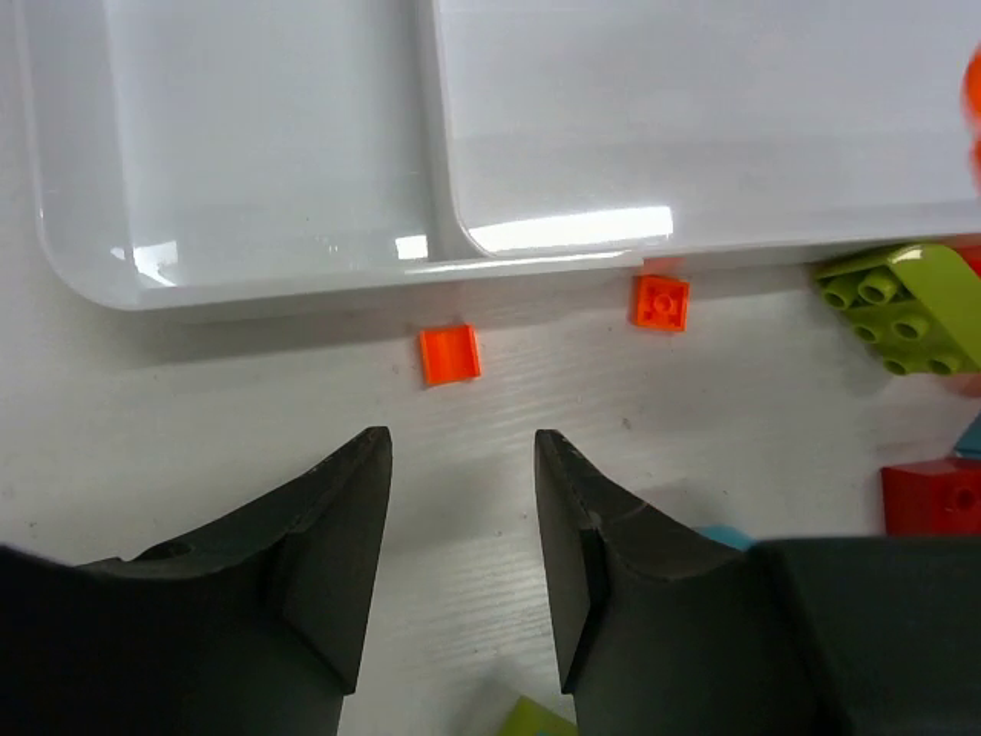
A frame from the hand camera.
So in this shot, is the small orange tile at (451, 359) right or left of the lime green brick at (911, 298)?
left
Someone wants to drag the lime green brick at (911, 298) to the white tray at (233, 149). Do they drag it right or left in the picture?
left
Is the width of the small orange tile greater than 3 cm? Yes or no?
No
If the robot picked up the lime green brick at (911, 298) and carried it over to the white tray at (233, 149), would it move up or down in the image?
up
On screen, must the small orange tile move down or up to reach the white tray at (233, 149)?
up
